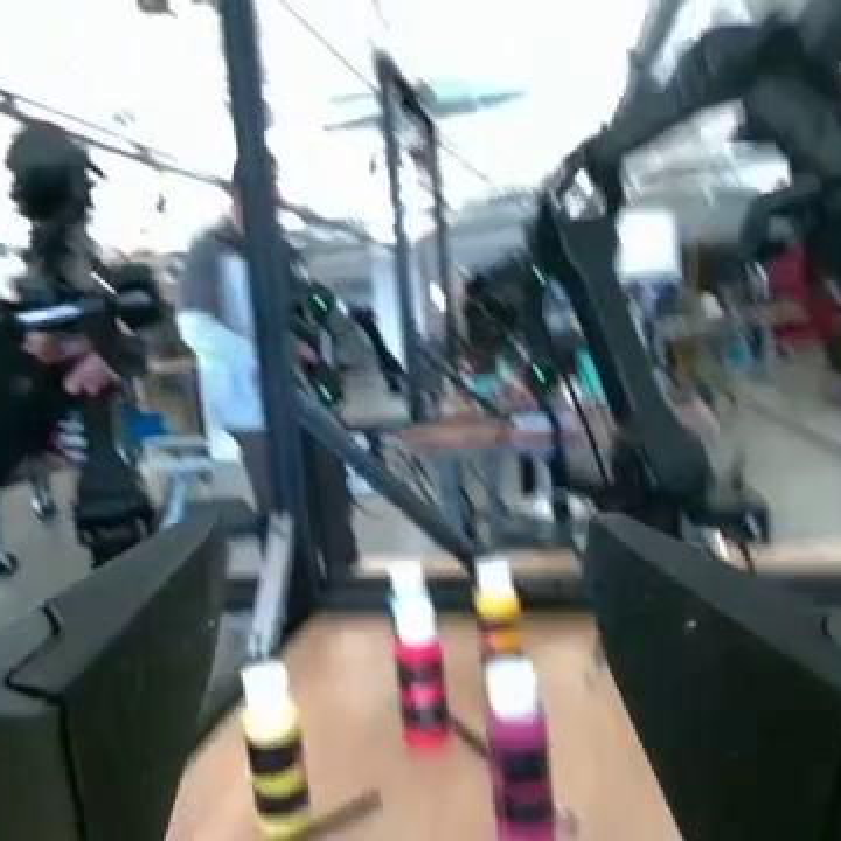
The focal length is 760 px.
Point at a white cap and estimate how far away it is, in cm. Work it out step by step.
Position in the image: (510, 669)
Edge pixels: (512, 657), (512, 718)
Size in the image = 718 - 657 = 61 px
Actual size: about 3.2 cm
Depth = focal length * actual size / size in the image = 760 * 3.2 / 61 = 39.9 cm
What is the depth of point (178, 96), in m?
4.572
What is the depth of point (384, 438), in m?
2.168
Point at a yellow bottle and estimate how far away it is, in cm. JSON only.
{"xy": [498, 606], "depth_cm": 59.3}
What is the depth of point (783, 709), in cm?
6.7
